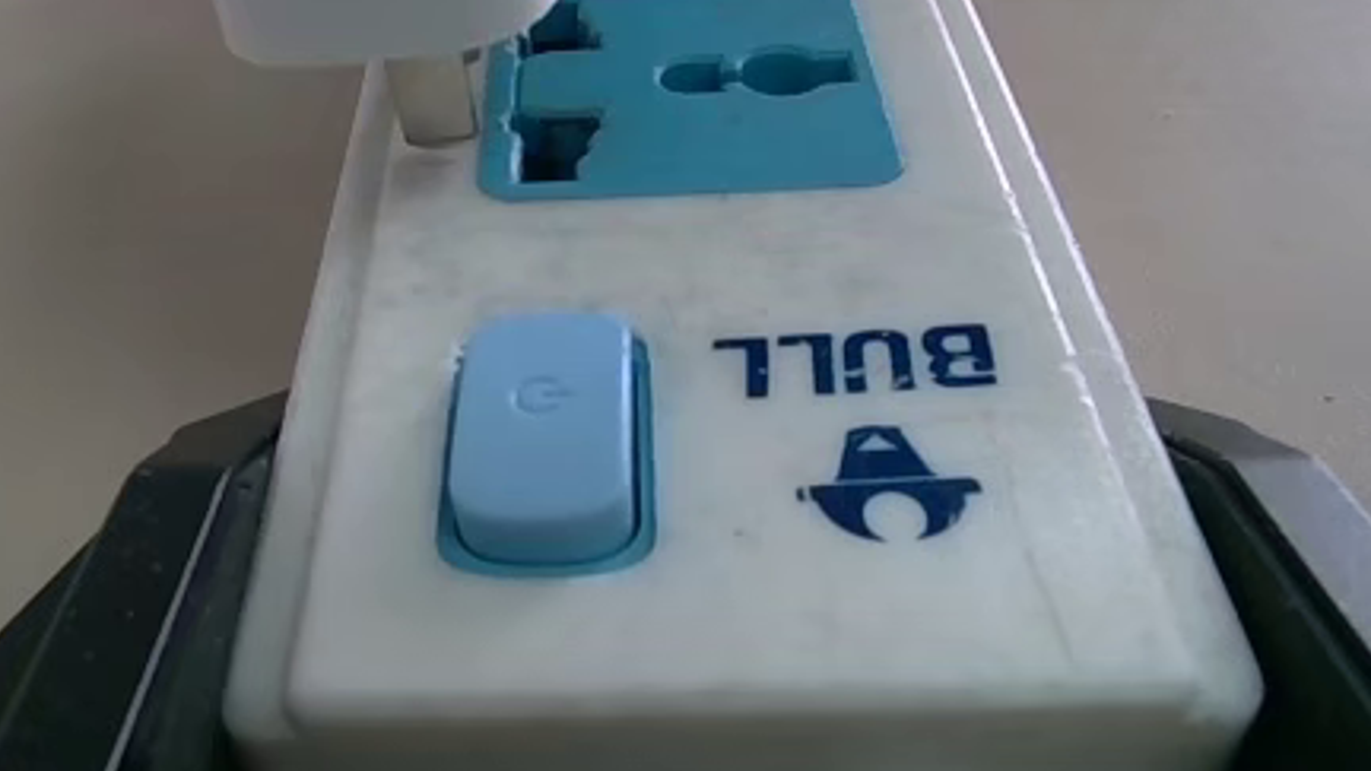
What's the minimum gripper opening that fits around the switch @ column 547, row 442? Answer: Approx. 1.1 centimeters.
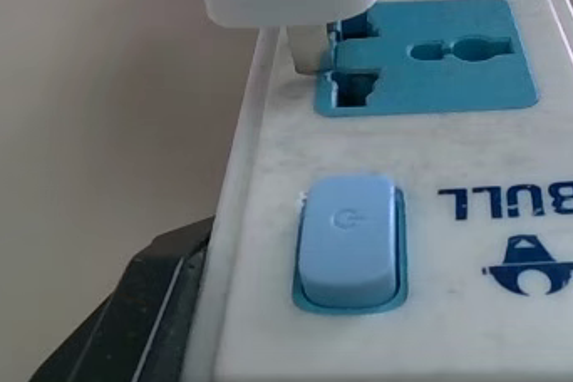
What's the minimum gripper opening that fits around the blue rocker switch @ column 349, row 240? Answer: Approx. 1.1 centimeters.
